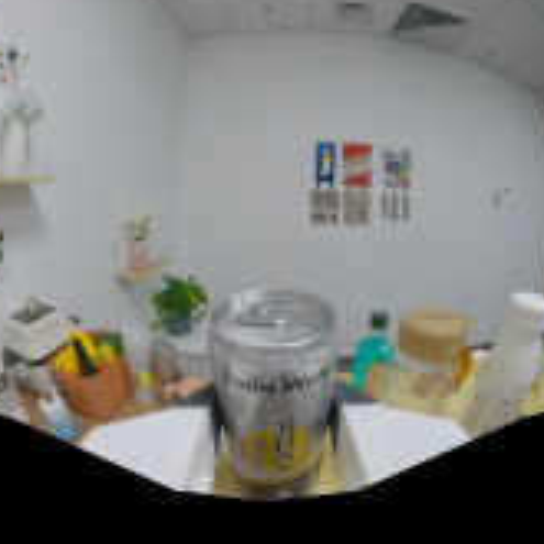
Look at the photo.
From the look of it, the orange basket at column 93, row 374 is 54 centimetres from the camera.
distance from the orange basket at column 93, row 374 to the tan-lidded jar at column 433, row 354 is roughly 67 centimetres
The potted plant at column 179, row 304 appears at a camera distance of 135 centimetres.
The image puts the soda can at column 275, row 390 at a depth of 10 centimetres.
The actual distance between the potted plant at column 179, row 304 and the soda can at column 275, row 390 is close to 134 centimetres.
